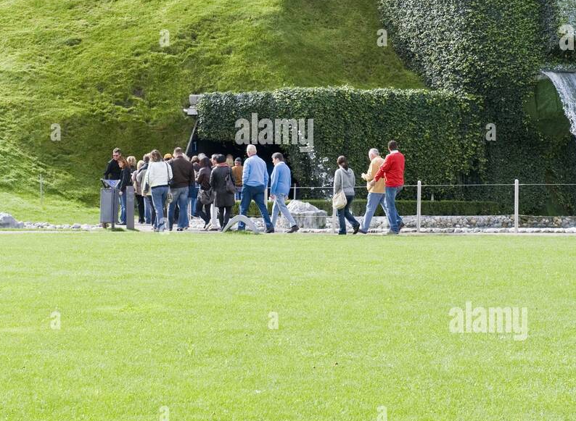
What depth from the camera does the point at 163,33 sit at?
1690 inches

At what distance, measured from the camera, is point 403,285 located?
43.8 feet

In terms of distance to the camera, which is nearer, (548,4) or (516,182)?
(516,182)

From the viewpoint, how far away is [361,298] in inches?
476

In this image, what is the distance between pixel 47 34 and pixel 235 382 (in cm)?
3887

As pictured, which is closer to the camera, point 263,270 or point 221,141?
point 263,270

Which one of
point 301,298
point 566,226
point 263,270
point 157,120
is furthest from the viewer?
point 157,120

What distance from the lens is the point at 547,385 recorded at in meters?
7.66

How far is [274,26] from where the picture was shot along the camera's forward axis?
4263 centimetres

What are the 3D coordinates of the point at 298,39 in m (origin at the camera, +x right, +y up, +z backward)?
(0.43, 6.97, -42.54)

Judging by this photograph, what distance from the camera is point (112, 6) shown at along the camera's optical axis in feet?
150

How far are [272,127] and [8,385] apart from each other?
27.2m

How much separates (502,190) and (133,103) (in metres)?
14.3

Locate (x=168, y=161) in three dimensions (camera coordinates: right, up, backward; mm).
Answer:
(-3015, 1245, -26465)

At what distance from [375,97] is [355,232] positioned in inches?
440

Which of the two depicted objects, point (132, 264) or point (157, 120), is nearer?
point (132, 264)

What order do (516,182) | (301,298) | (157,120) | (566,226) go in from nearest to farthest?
(301,298), (516,182), (566,226), (157,120)

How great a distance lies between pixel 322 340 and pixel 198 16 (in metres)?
35.9

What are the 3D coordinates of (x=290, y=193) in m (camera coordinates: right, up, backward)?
(0.08, 0.56, -35.36)

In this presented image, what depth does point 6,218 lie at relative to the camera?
27298 mm

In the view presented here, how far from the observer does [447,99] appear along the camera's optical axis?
3638cm

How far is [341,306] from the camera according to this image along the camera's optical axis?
11.5 metres

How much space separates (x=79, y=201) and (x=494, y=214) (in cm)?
1397
